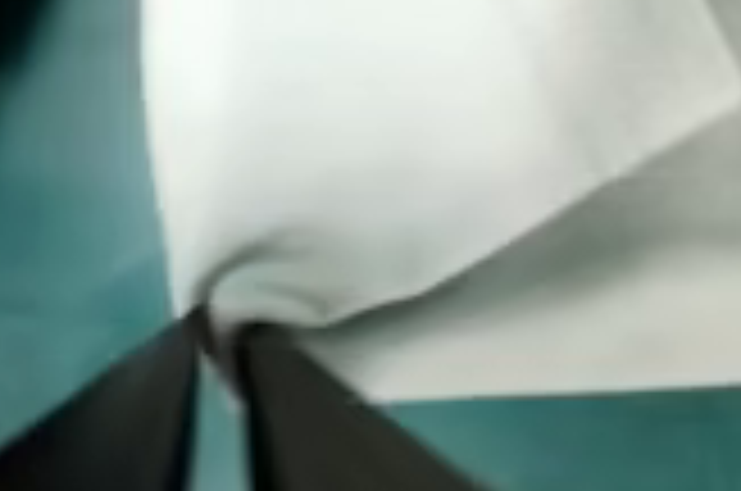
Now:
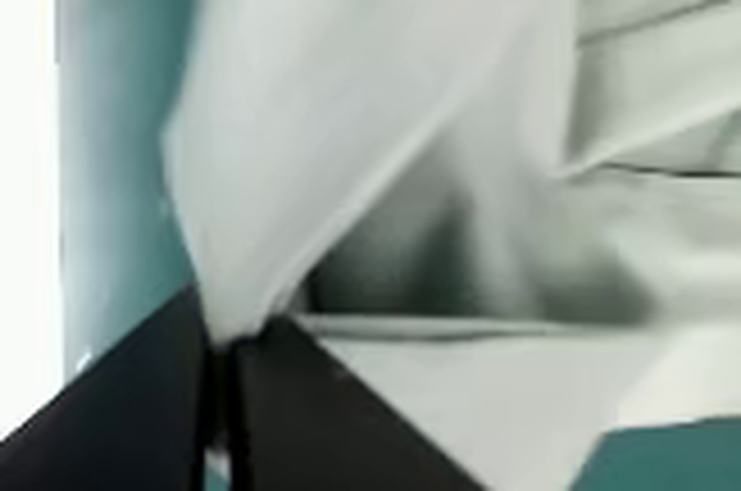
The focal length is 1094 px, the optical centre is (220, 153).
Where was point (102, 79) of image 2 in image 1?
out of view
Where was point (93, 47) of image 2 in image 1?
out of view
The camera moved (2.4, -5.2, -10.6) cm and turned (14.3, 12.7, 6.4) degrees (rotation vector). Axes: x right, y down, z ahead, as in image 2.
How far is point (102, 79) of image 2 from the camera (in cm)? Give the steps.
Match in image 1: out of view, so can't triangulate
Depth by eye ≈ 37.5 cm
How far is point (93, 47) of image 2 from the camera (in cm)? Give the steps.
Match in image 1: out of view, so can't triangulate
Depth by eye ≈ 37.4 cm
